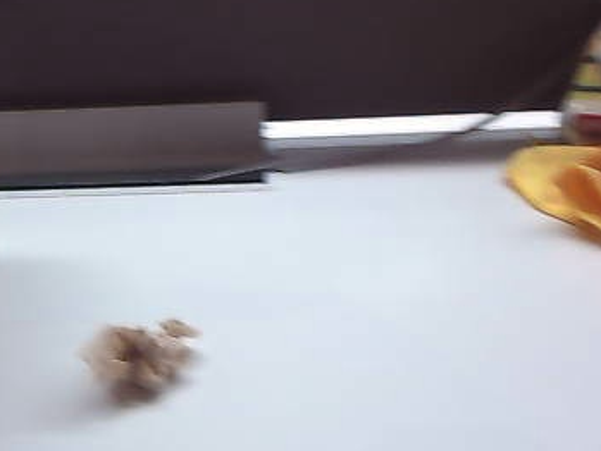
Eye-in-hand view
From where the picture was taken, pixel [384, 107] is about 32.7 inches away.
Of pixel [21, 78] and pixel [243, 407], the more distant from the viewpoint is pixel [21, 78].
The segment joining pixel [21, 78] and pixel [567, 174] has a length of 21.2 inches.
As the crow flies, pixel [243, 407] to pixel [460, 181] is 14.6 inches.
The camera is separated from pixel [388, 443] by 15.7 inches.
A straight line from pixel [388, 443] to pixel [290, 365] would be 3.2 inches long.
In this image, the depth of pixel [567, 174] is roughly 24.9 inches.
